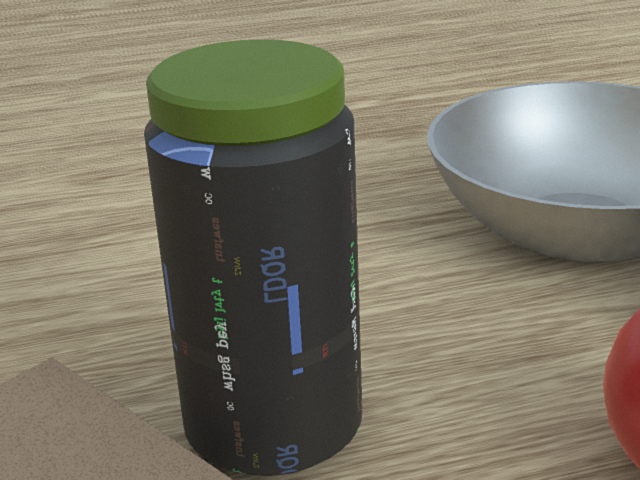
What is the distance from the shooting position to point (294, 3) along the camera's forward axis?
970 mm

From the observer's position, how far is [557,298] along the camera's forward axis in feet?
1.62

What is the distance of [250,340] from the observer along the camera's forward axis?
0.35 meters

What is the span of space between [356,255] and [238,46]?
8.6cm

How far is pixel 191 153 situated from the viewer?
1.072 feet

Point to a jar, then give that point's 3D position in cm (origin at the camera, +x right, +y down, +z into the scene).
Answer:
(259,250), at (-2.0, 0.3, 33.6)

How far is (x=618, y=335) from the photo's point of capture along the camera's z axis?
37.2 cm

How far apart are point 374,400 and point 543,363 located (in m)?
0.08

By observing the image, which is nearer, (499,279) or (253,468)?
(253,468)

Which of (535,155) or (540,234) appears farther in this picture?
(535,155)

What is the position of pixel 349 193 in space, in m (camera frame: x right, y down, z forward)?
(0.010, -0.016, 0.352)

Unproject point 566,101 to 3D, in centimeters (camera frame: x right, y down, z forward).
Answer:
(14.5, -8.2, 60.1)

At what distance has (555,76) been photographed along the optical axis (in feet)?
2.51

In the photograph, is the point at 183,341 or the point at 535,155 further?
the point at 535,155

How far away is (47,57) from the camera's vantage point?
856 millimetres

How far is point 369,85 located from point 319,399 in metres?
0.43

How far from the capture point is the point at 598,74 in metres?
0.76

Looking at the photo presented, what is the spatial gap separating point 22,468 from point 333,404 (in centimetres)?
11.5
